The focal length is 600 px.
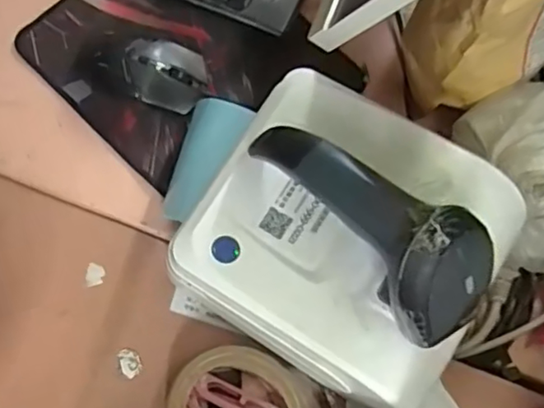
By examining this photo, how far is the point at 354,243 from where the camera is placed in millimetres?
394

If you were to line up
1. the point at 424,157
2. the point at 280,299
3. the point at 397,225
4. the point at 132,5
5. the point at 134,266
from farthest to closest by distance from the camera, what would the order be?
1. the point at 132,5
2. the point at 134,266
3. the point at 424,157
4. the point at 280,299
5. the point at 397,225

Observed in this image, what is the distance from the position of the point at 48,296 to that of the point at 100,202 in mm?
92

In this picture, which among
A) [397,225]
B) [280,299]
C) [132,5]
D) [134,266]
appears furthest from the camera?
[132,5]

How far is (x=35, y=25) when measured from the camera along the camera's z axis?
0.53 metres

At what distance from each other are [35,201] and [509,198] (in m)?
0.36

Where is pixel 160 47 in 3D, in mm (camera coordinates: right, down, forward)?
(-99, -139, 524)

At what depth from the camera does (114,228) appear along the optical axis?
50.0 cm

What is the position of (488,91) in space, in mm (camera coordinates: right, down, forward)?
(167, -89, 528)

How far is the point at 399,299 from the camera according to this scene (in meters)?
0.34

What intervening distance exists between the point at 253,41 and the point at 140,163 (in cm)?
15.8

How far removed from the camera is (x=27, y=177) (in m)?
0.49

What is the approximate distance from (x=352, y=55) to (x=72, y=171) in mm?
278

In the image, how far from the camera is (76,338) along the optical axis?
46.5 centimetres

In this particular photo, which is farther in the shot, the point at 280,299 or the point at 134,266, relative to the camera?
the point at 134,266

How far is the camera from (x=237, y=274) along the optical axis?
0.39 m

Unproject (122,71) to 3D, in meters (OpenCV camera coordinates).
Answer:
(-0.129, -0.114, 0.502)

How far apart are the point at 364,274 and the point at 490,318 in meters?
0.19

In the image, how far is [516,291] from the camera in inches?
21.18

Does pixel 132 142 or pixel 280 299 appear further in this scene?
pixel 132 142

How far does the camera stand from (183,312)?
49.3 cm

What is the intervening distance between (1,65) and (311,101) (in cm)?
29.5

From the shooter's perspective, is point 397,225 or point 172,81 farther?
point 172,81
